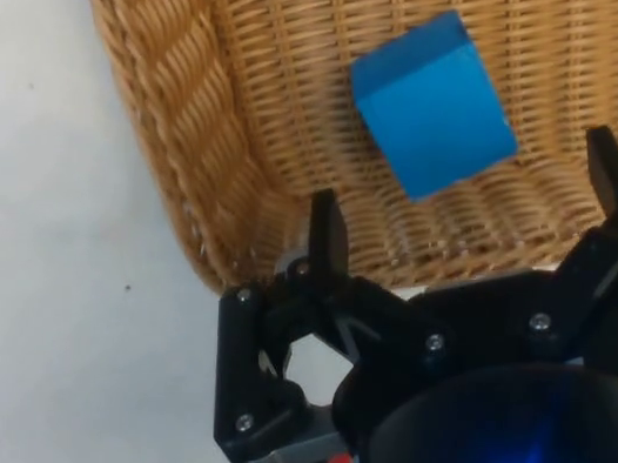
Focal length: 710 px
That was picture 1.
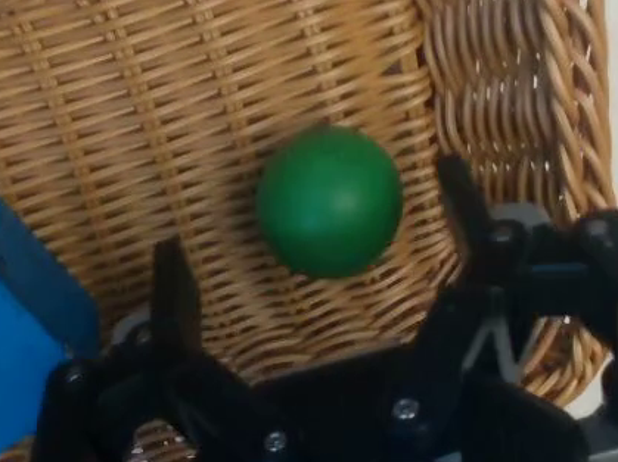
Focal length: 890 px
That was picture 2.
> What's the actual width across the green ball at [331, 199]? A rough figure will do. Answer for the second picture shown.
43 millimetres.
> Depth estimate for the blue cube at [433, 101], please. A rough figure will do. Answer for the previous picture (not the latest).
269 millimetres.
